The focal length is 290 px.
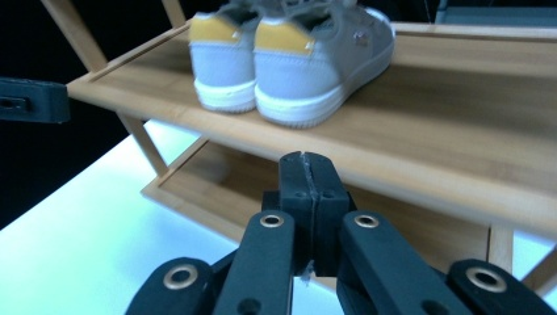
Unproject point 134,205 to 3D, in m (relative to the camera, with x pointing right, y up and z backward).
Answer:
(-0.216, -0.073, -0.429)

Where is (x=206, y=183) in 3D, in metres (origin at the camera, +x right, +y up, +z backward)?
(-0.108, -0.039, -0.434)

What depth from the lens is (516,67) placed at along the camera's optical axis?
0.220m

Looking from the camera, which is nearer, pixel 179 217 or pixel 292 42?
pixel 292 42

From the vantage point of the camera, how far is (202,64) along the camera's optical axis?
0.211 meters

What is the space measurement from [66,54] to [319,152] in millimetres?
975

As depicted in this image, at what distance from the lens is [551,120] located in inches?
6.76

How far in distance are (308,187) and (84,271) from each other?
40.6 centimetres

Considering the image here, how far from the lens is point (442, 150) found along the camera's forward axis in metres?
0.167

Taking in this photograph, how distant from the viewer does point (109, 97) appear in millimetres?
280

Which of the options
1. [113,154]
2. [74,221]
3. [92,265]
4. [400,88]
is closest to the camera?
[400,88]

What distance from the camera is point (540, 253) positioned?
11.54 inches

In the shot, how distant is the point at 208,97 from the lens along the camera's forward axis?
0.222 m

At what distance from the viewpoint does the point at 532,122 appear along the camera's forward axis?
0.565 ft

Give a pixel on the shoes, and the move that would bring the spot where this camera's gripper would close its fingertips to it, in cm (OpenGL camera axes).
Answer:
[289,59], offset (-0.2, 6.7, -6.4)

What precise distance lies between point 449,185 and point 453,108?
7.8 cm

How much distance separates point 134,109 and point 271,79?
0.143m

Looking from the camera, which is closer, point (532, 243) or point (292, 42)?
point (292, 42)
